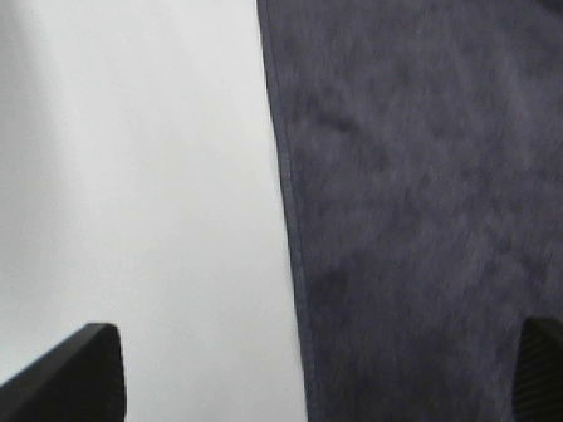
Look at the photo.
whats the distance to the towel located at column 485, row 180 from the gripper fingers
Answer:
19.1 cm
